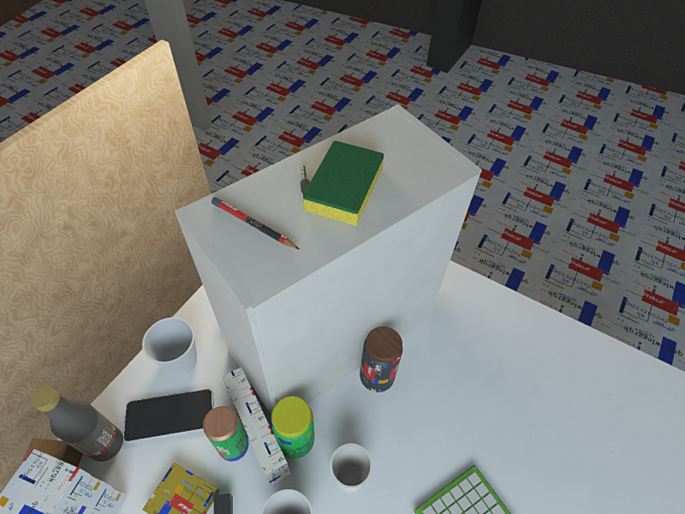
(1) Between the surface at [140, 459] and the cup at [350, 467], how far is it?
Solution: 0.36 meters
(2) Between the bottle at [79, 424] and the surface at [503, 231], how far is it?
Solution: 2.00 meters
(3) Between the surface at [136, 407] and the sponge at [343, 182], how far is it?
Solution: 0.58 meters
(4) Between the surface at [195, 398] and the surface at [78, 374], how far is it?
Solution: 0.65 meters
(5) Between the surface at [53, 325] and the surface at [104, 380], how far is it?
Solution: 0.35 meters
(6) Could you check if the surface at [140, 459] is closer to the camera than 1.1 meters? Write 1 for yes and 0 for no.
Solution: 1
